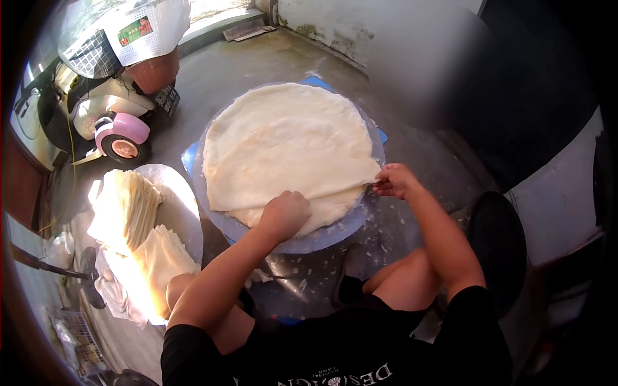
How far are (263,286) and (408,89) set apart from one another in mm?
1455

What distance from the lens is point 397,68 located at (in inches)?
44.90

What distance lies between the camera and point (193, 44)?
132.0 cm

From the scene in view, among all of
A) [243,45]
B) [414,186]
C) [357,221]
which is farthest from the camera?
[243,45]

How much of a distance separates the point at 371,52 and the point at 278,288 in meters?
1.588

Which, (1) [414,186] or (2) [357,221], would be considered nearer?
(1) [414,186]

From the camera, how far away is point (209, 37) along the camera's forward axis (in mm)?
1389

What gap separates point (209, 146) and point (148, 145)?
2.316 feet

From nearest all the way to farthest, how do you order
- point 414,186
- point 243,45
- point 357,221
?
1. point 414,186
2. point 357,221
3. point 243,45

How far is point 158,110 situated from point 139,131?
8.94 inches

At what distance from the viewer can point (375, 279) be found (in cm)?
49.1

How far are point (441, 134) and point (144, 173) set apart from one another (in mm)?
1664

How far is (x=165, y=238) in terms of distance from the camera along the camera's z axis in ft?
1.354

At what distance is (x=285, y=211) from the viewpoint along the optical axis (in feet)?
1.313

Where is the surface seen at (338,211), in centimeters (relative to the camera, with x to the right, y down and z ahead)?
(7.7, 7.3, 49.6)

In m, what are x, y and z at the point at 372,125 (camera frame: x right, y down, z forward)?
(0.229, -0.200, 0.657)

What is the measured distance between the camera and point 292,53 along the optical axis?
141.0cm

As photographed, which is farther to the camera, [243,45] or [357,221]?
[243,45]

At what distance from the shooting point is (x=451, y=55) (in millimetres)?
802

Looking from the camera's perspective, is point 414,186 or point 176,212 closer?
point 414,186

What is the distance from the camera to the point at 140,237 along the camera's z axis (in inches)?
16.86

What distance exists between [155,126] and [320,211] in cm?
108.1

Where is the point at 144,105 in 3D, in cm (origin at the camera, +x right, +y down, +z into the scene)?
(-88.9, -41.8, 74.6)
